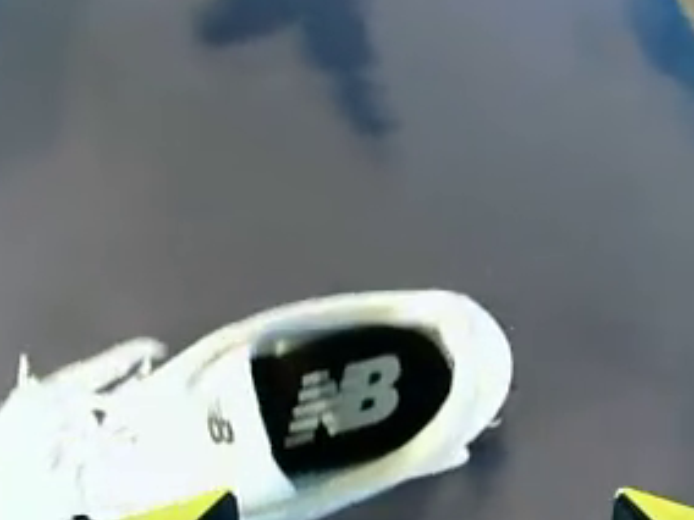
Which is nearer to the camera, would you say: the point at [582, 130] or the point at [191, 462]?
The point at [191, 462] is nearer.

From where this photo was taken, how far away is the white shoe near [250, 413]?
Roughly 0.162 m.

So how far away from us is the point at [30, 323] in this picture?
About 0.279 m from the camera.

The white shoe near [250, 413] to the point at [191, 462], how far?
About 0.030 m, straight-line.

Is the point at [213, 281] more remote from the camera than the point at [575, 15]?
No.

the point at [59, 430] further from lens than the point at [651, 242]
No.

